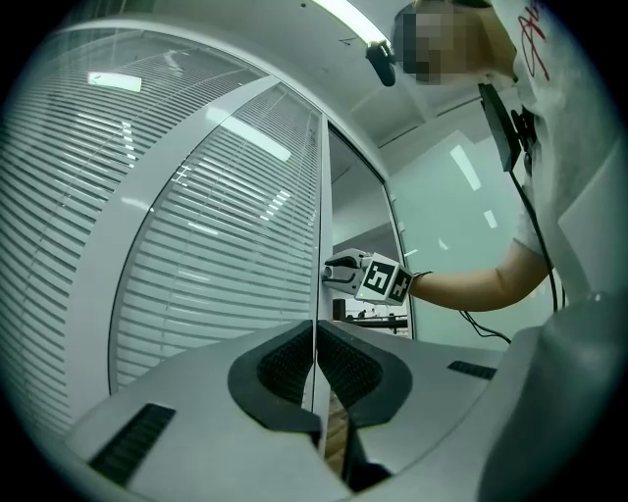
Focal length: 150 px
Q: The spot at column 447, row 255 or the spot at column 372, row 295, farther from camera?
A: spot at column 447, row 255
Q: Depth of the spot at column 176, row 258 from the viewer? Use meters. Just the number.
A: 0.202
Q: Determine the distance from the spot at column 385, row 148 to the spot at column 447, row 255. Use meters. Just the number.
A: 2.363
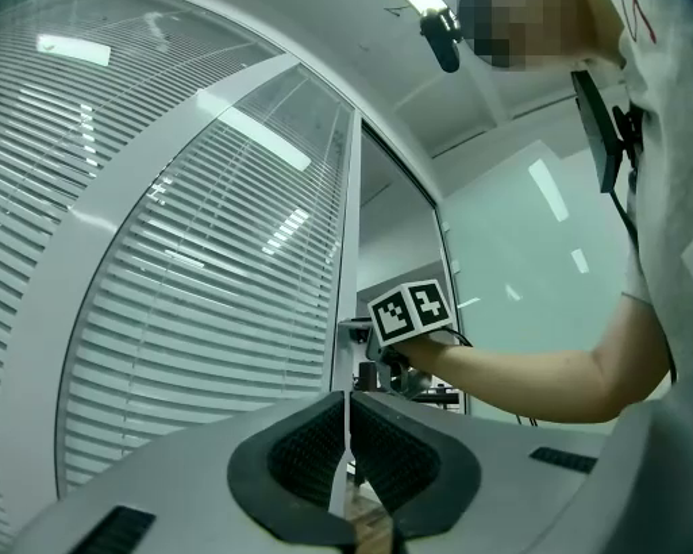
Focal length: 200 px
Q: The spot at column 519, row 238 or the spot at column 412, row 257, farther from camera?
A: spot at column 412, row 257
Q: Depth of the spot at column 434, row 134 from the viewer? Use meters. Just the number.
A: 2.238
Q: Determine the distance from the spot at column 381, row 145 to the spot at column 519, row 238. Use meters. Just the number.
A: 0.970
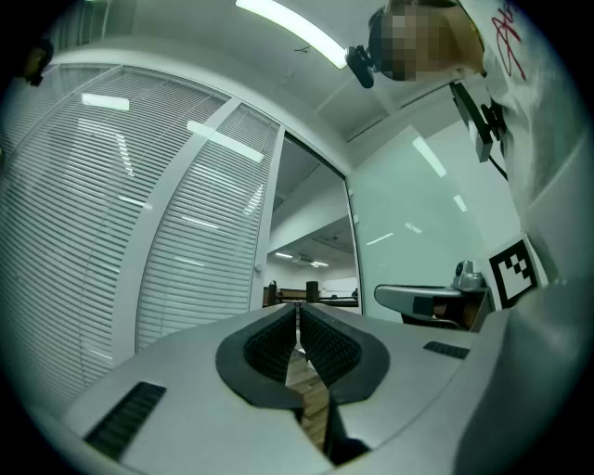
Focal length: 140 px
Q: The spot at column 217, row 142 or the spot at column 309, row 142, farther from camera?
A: spot at column 309, row 142
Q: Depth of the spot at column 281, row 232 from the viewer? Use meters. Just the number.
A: 3.518
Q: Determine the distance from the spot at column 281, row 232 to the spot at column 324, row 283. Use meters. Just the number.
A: 2.298
